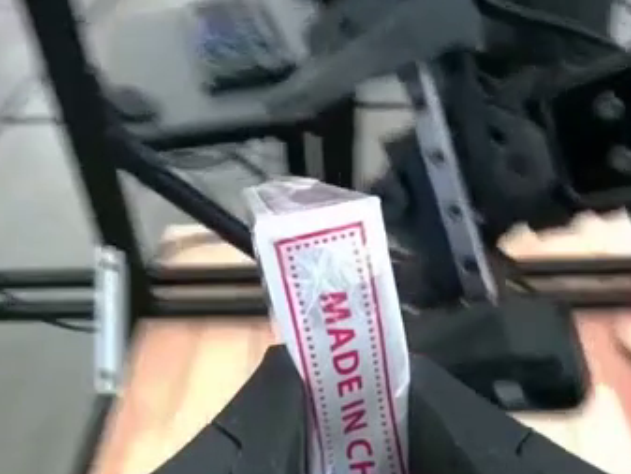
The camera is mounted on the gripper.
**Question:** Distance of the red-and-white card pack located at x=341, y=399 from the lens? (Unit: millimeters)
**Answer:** Roughly 92 mm.

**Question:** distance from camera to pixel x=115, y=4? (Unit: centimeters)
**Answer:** Roughly 331.0 cm.

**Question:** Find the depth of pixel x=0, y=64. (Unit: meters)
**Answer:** Roughly 3.594 m.

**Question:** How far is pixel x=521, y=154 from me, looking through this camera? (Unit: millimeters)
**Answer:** Roughly 218 mm.

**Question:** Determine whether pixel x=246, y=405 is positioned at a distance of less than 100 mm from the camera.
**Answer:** Yes.

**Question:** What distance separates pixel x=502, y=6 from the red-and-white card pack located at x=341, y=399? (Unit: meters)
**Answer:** Roughly 0.222 m.

